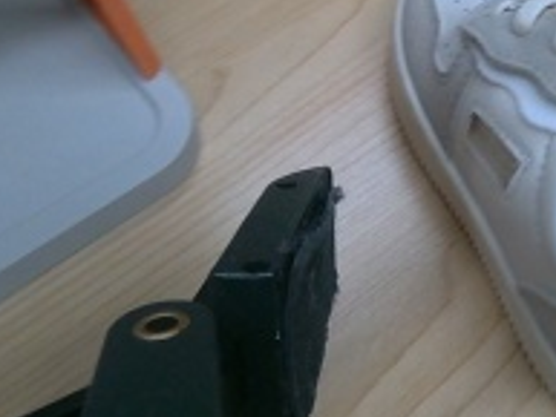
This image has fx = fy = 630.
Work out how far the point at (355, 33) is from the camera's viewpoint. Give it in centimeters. Along the camera's viewing axis, the point at (355, 33) is 22.1 centimeters out.
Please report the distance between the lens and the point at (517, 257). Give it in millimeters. The estimated depth of the point at (517, 257) from the camera is 148 millimeters.
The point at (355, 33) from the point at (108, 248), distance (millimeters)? In the real scene, the point at (355, 33) and the point at (108, 248) are separated by 109 millimeters, point to point.
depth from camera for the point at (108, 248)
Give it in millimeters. Looking through the camera, the point at (108, 248) is about 194 millimeters away.
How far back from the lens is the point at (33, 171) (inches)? Measured from the camera, the point at (33, 171) is 7.7 inches away.
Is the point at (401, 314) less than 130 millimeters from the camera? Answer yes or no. no
